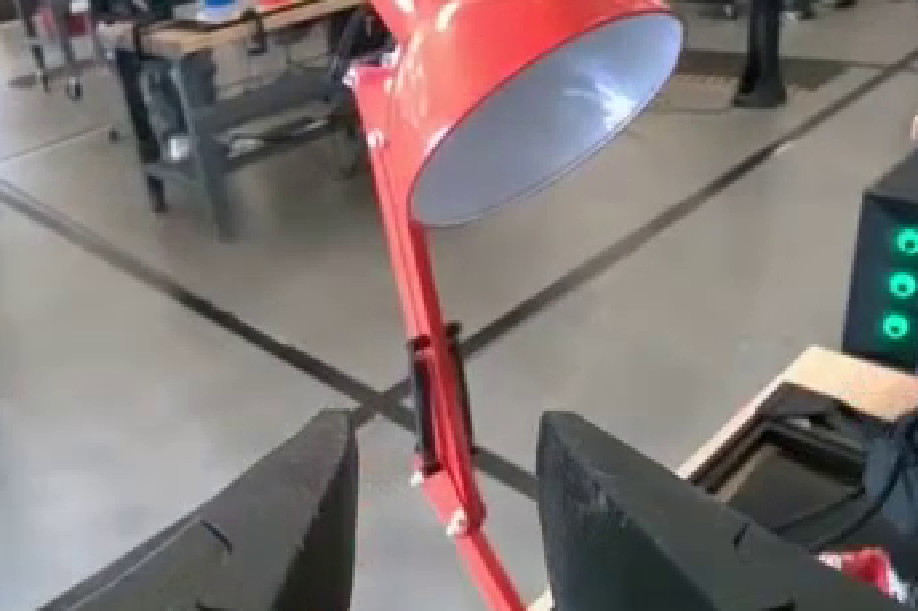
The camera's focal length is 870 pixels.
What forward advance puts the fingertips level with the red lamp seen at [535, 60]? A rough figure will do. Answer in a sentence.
The forward distance from the fingertips along the tool axis to the red lamp seen at [535, 60] is 18 cm.
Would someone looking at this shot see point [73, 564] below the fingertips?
Yes.
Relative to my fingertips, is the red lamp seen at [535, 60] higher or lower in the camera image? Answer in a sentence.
In the camera image, the red lamp seen at [535, 60] appears higher than the fingertips.
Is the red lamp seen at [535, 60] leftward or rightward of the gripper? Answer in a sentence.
From the hand's current position, the red lamp seen at [535, 60] is to the right.
